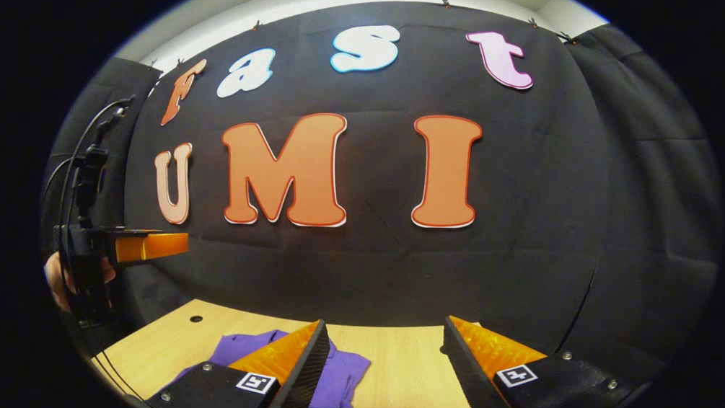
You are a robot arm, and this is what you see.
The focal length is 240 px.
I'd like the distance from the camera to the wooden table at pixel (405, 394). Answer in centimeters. ~31.1 cm
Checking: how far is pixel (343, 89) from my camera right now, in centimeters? ~49.4 cm
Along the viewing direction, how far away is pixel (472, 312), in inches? ~23.1 in
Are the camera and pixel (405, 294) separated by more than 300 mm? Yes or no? Yes
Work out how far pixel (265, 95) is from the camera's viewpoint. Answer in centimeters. ~52.0 cm
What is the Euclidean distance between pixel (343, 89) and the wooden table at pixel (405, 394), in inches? ~30.8 in
